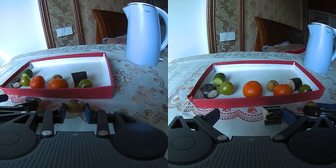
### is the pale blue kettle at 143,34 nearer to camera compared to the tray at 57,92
No

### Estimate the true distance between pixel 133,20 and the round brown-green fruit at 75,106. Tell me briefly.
Estimated: 34 cm.

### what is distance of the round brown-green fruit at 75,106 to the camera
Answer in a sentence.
Its depth is about 14 cm.

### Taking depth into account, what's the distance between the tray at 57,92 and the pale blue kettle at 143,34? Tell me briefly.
Looks like 33 cm.

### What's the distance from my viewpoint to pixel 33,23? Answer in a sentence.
I'd estimate 73 cm.

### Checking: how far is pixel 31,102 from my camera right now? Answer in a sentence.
I'd say 15 cm.

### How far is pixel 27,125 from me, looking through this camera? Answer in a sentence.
Its depth is about 6 cm.

